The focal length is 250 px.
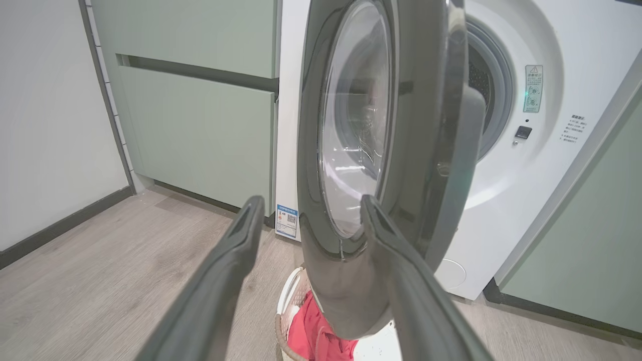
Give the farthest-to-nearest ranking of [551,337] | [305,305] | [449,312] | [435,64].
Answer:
1. [551,337]
2. [305,305]
3. [435,64]
4. [449,312]

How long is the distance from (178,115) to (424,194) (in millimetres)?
774

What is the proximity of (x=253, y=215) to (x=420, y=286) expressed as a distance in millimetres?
60

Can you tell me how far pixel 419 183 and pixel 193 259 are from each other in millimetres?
785

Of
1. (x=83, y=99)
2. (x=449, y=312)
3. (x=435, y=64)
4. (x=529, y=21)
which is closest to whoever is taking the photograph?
(x=449, y=312)

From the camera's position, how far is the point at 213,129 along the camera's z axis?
691 millimetres

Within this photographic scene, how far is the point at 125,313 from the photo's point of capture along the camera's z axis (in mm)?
566

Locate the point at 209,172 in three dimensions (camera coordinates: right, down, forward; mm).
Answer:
(-347, -3, 780)

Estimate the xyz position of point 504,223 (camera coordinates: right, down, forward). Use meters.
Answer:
(0.401, 0.110, 0.529)

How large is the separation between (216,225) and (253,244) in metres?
0.862

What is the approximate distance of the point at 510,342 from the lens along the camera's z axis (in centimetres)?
59.8

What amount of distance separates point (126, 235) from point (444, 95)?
98.2 centimetres

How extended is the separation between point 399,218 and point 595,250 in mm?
680

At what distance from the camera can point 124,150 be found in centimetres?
87.7

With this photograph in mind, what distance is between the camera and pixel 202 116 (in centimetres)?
68.3

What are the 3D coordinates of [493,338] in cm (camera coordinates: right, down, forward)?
(43.9, 41.8, 60.3)

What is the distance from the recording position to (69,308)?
0.554 meters

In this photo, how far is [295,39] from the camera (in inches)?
19.61

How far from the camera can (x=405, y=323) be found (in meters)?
0.062

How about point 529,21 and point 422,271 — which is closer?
point 422,271

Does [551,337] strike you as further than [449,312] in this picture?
Yes

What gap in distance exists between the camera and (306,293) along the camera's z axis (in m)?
0.572

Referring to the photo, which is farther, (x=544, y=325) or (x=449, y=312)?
(x=544, y=325)
